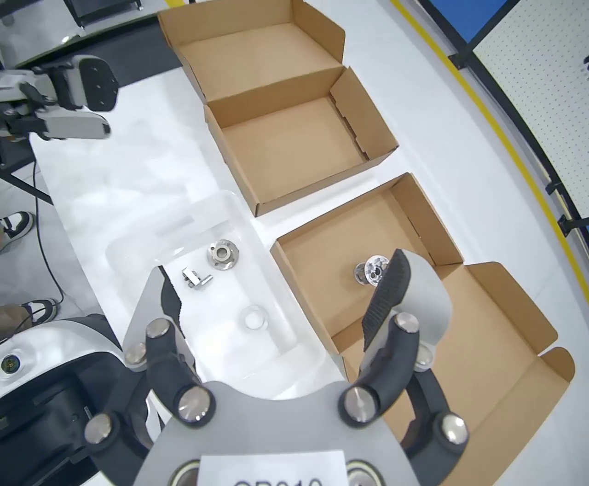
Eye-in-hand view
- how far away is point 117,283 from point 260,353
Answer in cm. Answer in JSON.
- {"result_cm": 27.0}
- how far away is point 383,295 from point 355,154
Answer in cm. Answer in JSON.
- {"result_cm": 46.7}
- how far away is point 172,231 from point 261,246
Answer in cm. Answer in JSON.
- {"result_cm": 15.7}
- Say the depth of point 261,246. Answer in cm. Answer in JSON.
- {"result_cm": 41.7}
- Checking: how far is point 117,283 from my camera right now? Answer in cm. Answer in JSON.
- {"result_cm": 36.4}
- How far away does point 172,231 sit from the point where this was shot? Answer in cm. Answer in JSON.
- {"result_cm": 38.3}
